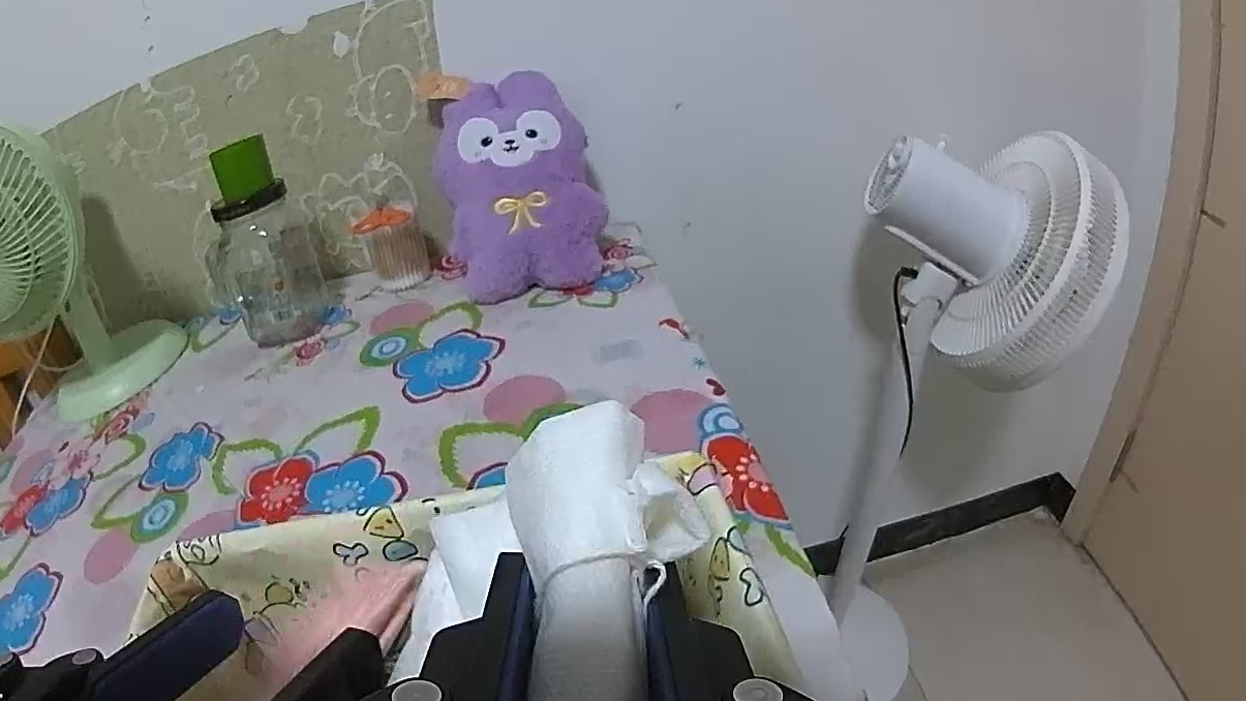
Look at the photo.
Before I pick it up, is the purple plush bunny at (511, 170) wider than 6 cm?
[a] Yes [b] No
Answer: [a]
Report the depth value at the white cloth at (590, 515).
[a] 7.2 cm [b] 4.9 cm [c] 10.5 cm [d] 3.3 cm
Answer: [c]
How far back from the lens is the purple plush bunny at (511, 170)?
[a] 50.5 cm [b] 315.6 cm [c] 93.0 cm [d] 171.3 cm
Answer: [a]
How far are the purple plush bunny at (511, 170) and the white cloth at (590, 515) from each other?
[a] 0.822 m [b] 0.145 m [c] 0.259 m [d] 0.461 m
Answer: [d]
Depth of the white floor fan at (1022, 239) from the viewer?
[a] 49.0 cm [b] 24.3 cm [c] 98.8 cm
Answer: [a]
